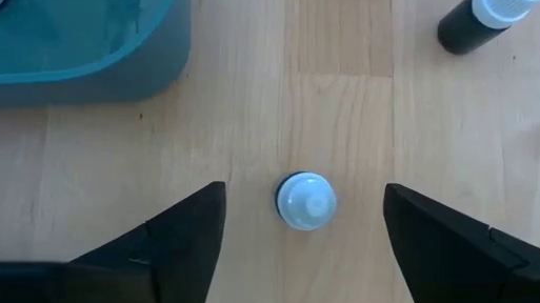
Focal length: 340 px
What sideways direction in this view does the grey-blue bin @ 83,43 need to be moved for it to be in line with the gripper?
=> Right.
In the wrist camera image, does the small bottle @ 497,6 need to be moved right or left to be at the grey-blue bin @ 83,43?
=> Left.
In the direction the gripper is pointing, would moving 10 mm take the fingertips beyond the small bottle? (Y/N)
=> N.
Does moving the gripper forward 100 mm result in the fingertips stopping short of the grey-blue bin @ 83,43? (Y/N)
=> N.
